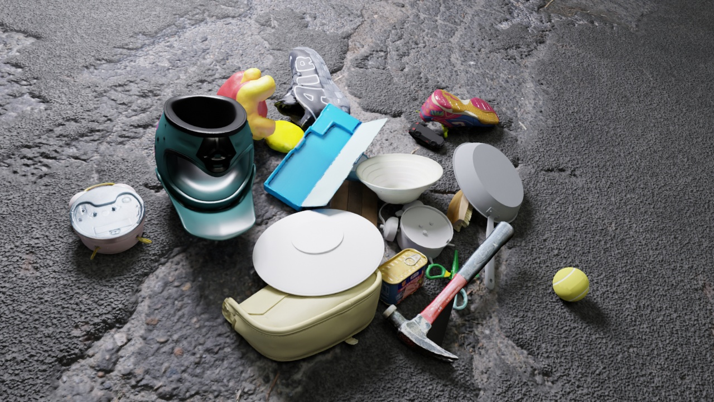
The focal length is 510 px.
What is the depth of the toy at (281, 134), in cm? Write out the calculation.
Edges: (292, 122), (275, 150)
Actual span: about 7.1 cm
Span in pixels = sqrt((292 - 275)^2 + (150 - 122)^2) = 33 px
Distance from the camera = focal length * actual span / span in pixels = 510 * 7.1 / 33 = 109.7 cm
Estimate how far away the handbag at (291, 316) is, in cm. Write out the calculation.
Edges: (221, 311), (381, 288)
Actual span: about 26.8 cm
Span in pixels = sqrt((381 - 221)^2 + (311 - 288)^2) = 162 px
Distance from the camera = focal length * actual span / span in pixels = 510 * 26.8 / 162 = 84.4 cm
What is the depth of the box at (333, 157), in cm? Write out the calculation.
Edges: (265, 189), (386, 119)
Actual span: about 28.6 cm
Span in pixels = sqrt((386 - 265)^2 + (189 - 119)^2) = 140 px
Distance from the camera = focal length * actual span / span in pixels = 510 * 28.6 / 140 = 104.2 cm
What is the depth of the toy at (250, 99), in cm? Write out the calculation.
Edges: (230, 76), (274, 130)
Actual span: about 14.7 cm
Span in pixels = sqrt((274 - 230)^2 + (130 - 76)^2) = 70 px
Distance from the camera = focal length * actual span / span in pixels = 510 * 14.7 / 70 = 107.1 cm
